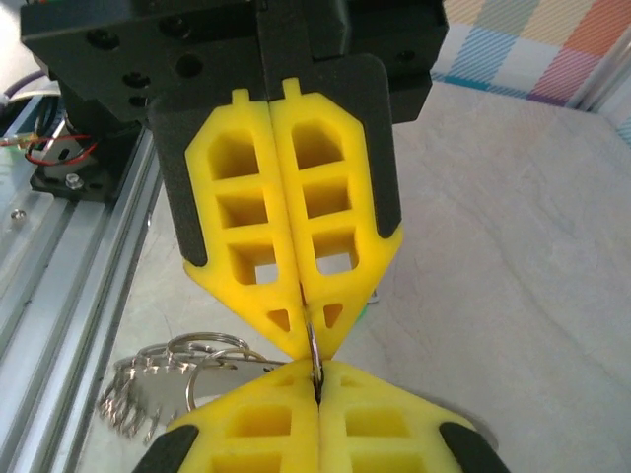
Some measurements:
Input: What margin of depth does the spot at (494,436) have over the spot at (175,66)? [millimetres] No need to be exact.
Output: 190 millimeters
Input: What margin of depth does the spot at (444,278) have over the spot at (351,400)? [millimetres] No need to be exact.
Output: 298 millimeters
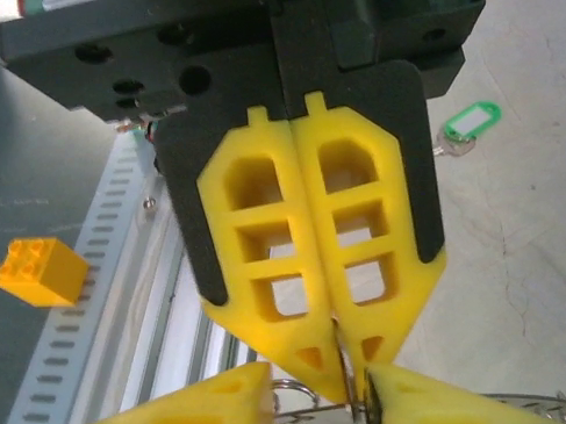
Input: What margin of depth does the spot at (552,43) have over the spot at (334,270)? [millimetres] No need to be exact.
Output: 268 millimeters
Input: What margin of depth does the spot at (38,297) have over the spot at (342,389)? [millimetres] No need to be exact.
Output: 212 millimeters
